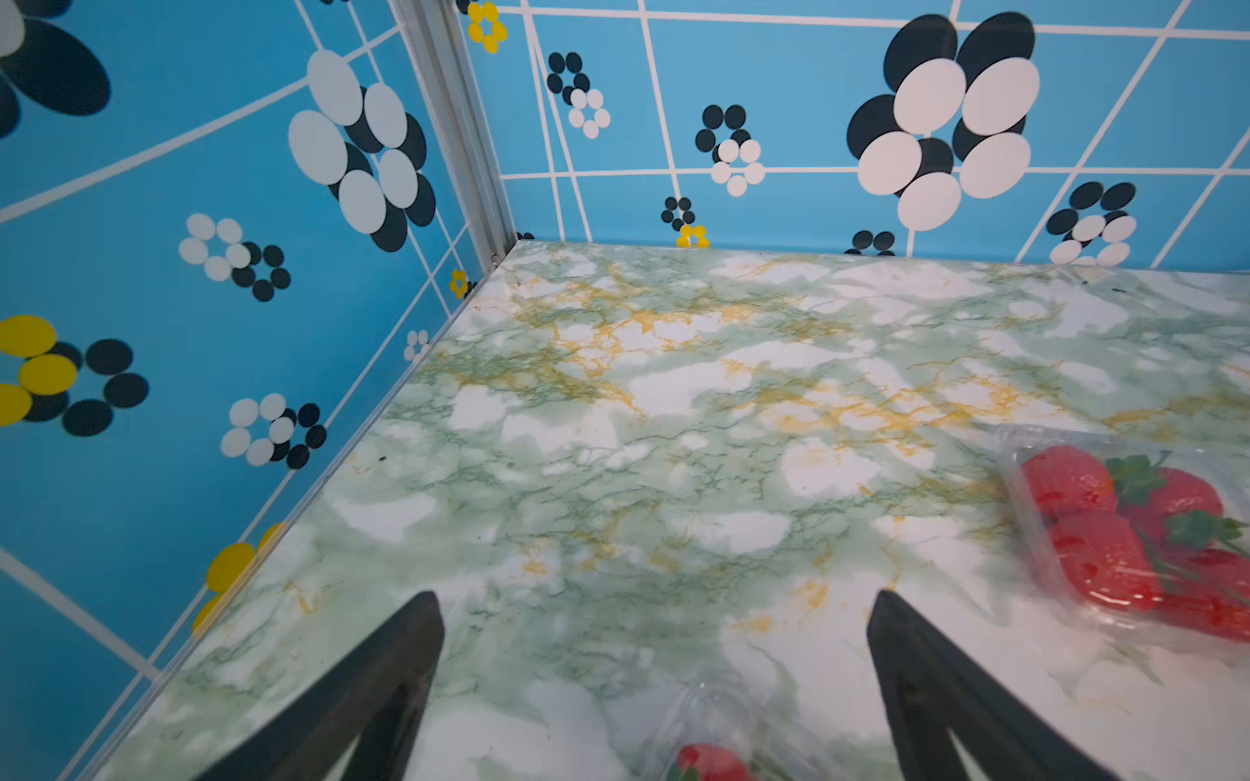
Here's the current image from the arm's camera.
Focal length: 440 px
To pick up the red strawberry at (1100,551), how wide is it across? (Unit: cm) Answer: It's about 3.6 centimetres across.
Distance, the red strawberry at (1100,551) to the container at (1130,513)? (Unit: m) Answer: My estimate is 0.028 metres.
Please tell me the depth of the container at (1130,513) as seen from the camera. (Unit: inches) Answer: About 8.2 inches from the camera.
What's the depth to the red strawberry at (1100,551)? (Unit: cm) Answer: Roughly 20.0 centimetres.
